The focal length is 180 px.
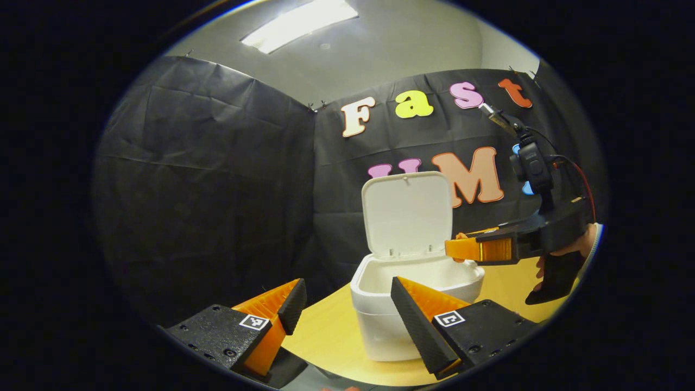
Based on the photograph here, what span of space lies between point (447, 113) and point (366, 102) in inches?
20.69

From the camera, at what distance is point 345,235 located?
1098mm

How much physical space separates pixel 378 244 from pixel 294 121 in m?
1.011

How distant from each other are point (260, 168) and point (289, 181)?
8.87 inches

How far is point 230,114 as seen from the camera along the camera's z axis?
0.567 m

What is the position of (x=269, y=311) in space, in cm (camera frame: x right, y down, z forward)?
(-4.9, 8.2, 7.6)

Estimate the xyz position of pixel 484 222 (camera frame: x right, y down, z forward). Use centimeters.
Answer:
(67.6, 14.1, 64.1)

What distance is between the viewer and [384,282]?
36.2 centimetres

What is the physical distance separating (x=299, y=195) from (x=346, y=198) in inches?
11.52

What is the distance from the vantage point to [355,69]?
1381 millimetres

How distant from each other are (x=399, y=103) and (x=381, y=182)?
2.687 ft

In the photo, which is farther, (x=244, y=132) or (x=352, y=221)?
(x=352, y=221)

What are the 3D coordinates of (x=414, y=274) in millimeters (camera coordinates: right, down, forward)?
(157, 206, 343)

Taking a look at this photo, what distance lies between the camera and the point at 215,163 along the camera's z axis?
21.32 inches

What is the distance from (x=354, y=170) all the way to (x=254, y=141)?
0.606 metres

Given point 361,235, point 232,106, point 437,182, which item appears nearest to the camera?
point 437,182

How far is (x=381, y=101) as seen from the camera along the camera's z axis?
913 mm

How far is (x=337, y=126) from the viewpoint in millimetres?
1100

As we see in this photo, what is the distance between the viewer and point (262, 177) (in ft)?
2.551

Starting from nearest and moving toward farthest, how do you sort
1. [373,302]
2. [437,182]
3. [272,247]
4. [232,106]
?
[373,302] → [437,182] → [232,106] → [272,247]

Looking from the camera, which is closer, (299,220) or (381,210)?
(381,210)

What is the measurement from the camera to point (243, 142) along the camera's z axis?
0.657 m
